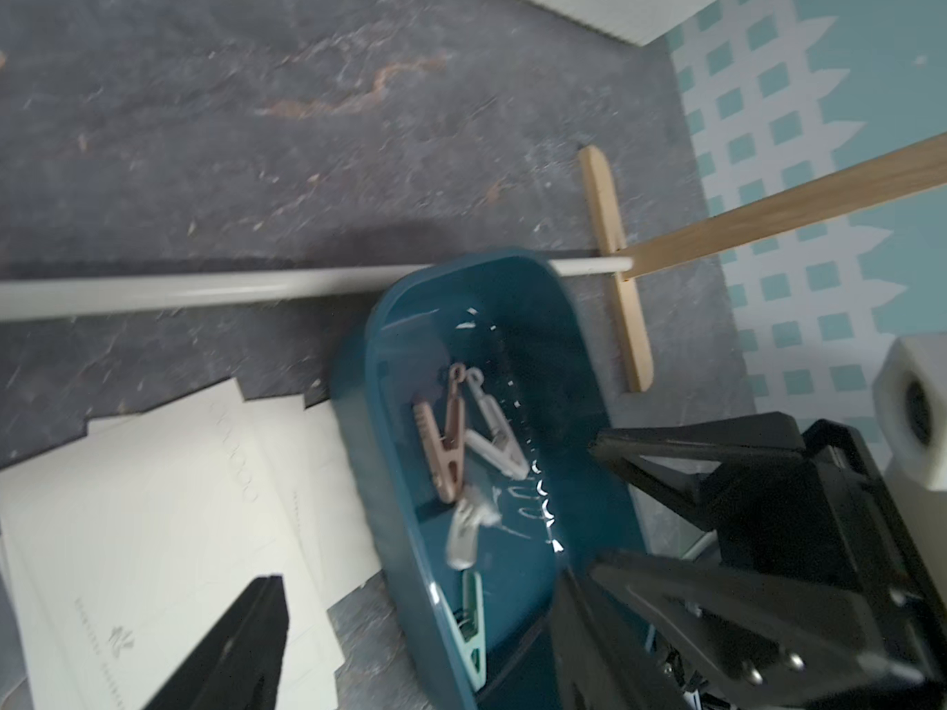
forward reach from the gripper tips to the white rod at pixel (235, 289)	14 cm
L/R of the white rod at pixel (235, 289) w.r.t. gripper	left
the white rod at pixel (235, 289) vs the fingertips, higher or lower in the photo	higher
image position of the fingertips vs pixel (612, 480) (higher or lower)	lower
